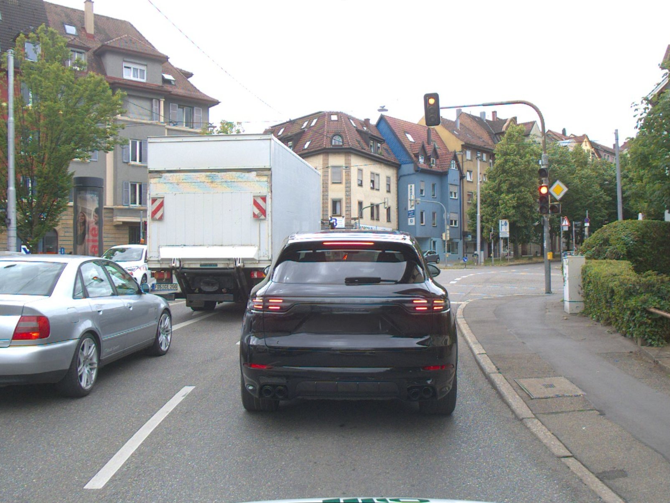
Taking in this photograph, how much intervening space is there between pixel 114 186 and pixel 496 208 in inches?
1379

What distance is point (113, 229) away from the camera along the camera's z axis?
53.0m

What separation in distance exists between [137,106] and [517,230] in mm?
36309

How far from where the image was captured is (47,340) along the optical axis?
244 inches

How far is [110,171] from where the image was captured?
52.9m

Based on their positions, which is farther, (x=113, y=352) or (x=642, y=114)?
(x=642, y=114)

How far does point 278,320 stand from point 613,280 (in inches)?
244

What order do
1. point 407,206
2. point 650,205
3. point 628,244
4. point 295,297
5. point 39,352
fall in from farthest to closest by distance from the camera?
point 407,206
point 650,205
point 628,244
point 39,352
point 295,297

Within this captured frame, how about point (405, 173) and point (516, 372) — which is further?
point (405, 173)

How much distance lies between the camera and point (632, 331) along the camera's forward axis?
9347 millimetres

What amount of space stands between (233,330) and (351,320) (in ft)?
23.3

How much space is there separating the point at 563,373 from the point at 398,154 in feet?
239

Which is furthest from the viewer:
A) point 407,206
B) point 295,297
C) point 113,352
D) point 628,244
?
point 407,206

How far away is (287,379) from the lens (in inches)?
219

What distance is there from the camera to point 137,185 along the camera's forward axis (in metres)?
53.5

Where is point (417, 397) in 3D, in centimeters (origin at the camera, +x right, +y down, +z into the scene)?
(69, 116, 564)

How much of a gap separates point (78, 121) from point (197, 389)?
81.6ft

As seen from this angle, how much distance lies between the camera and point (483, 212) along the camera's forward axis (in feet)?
212

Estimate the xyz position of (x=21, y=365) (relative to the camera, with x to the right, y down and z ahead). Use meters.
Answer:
(-2.75, 0.95, 5.96)

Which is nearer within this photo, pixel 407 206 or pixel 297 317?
pixel 297 317

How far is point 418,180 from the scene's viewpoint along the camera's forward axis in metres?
78.5

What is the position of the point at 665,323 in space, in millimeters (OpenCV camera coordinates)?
(4192, 874, 8558)

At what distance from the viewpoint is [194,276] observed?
13535 millimetres
